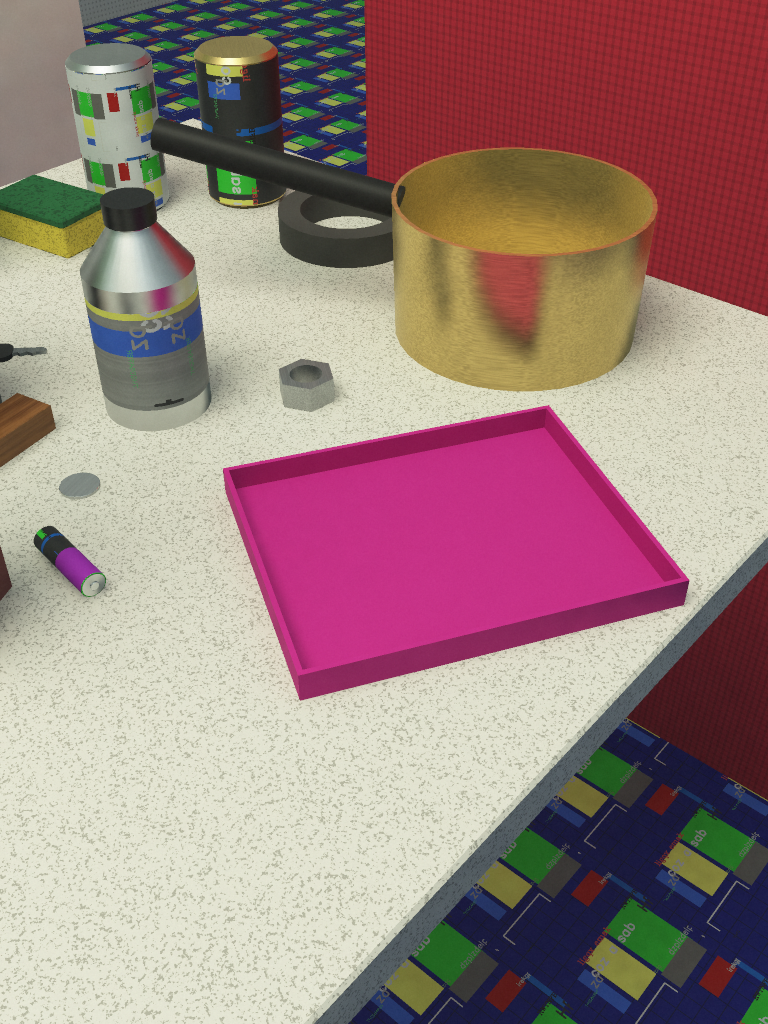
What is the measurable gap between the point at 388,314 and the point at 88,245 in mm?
257

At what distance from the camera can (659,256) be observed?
1135 millimetres

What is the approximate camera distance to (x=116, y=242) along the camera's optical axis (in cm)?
62.1

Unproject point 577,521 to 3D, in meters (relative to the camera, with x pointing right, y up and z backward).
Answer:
(0.105, -0.005, -0.606)

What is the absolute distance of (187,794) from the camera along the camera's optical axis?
471 millimetres

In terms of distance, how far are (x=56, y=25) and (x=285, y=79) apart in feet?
8.58

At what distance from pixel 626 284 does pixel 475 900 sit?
85.8cm

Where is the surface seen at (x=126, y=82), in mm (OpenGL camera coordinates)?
(-197, 328, -851)

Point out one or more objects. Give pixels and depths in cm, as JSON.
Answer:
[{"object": "can", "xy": [116, 118], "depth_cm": 86.4}, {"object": "nut", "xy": [306, 385], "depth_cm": 68.8}]

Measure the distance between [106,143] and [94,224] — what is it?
66 mm

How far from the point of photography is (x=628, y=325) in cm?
72.3

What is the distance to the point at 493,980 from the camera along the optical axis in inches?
48.42

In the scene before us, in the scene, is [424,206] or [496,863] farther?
[496,863]

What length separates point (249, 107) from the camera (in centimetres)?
87.7

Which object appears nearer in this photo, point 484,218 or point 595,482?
point 595,482

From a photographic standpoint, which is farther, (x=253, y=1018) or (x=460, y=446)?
(x=460, y=446)

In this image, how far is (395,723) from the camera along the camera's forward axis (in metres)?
0.50

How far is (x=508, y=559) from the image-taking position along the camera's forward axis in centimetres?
58.2
